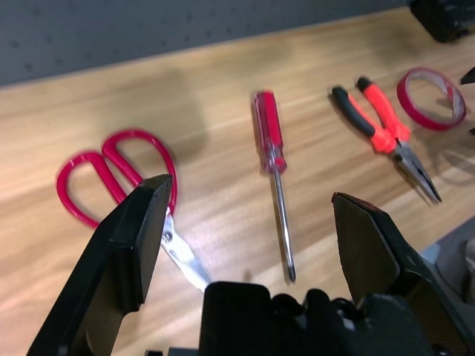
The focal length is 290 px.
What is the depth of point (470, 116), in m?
0.332
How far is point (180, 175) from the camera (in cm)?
25.6
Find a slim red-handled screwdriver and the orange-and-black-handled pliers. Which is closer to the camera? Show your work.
Slim red-handled screwdriver: at (274, 163), depth ≈ 26.3 cm
Orange-and-black-handled pliers: at (390, 139), depth ≈ 28.9 cm
Compare the depths: 26.3 < 28.9
Closer: slim red-handled screwdriver
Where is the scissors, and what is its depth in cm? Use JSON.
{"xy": [175, 246], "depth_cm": 22.7}
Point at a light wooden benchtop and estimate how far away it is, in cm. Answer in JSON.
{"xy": [188, 96], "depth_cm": 29.2}
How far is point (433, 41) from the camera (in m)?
0.371
